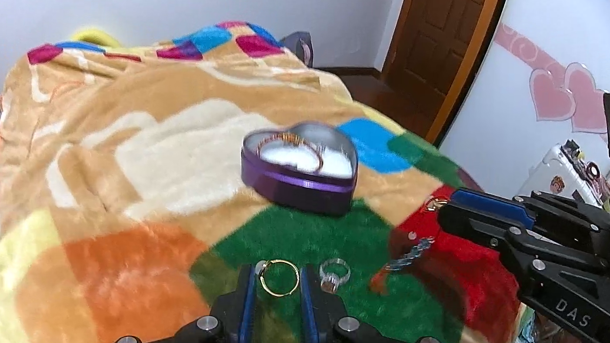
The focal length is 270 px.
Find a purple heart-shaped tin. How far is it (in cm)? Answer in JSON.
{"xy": [299, 178], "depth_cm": 19.3}
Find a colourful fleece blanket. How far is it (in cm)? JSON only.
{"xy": [127, 195], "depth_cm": 20.1}
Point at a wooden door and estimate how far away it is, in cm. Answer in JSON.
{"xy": [448, 8], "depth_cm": 112.5}
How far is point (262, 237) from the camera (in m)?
0.189
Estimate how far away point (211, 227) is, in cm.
18.8
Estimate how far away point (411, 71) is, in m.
1.651
